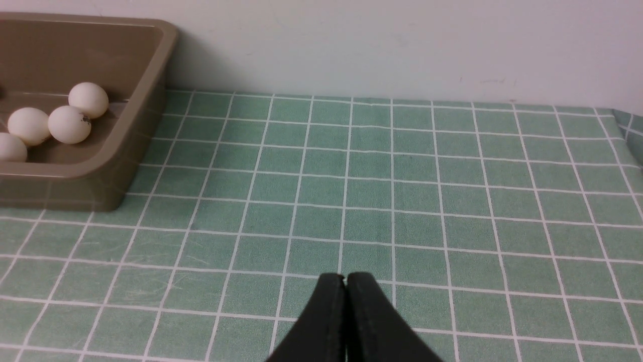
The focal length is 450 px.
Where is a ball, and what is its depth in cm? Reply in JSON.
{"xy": [88, 98], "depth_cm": 49.9}
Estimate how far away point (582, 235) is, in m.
0.432
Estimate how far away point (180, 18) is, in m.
0.498
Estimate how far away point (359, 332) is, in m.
0.088
